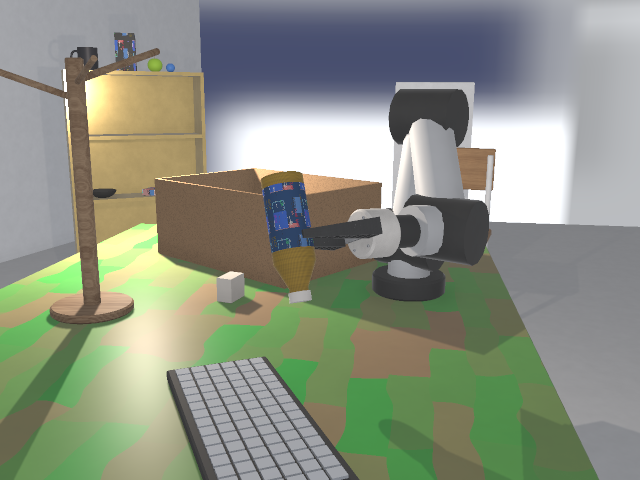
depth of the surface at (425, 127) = 1085 millimeters.
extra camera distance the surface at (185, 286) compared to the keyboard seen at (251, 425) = 531 millimeters.
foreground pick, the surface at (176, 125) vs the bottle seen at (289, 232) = The bottle seen at (289, 232).
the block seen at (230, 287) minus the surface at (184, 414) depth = 402 millimeters.
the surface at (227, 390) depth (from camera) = 733 millimeters.
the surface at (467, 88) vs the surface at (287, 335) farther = The surface at (467, 88).
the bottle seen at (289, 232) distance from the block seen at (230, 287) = 297 millimeters.
